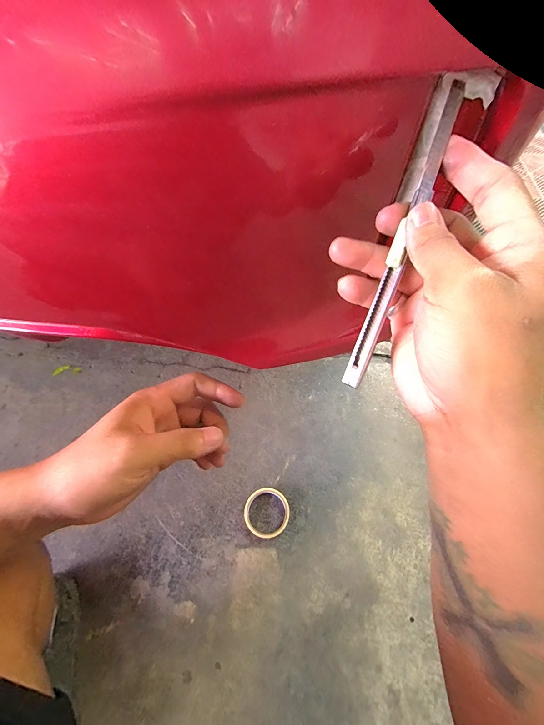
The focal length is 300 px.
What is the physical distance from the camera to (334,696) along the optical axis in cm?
48.4

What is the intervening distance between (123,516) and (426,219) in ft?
2.385

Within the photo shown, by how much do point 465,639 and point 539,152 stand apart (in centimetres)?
226.1

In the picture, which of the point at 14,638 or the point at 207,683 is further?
the point at 207,683

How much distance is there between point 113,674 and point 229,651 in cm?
19.6

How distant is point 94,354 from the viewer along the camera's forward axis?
2.815 ft

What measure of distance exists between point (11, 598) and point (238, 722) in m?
0.432

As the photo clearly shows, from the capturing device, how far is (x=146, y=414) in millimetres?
230

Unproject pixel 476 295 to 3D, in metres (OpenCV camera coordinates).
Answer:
(0.090, -0.029, 0.130)

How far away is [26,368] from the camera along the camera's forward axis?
828 millimetres

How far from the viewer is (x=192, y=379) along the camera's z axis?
25.1 cm

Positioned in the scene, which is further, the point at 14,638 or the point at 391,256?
the point at 14,638

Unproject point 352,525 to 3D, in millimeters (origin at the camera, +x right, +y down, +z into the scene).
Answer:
(166, 334, 608)

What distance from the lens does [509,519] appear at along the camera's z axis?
14.6cm

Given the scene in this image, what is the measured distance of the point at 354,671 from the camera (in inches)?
19.64

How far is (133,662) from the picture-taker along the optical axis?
50.7cm

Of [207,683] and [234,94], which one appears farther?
[207,683]

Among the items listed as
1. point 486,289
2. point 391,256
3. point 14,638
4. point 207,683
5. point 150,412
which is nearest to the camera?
point 486,289

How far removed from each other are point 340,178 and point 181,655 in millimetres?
739

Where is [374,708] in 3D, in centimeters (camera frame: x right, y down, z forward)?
(16.5, 55.7, 47.6)

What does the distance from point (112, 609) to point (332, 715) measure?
0.412 m

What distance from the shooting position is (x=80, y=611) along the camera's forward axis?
539mm

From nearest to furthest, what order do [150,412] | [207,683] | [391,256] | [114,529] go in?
[391,256] < [150,412] < [207,683] < [114,529]
